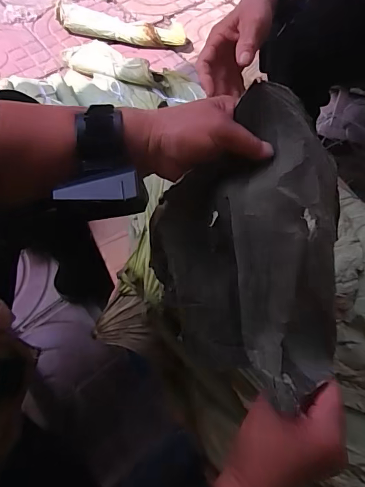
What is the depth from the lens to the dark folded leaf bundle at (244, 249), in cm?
33.5
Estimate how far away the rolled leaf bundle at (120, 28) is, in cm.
122.6
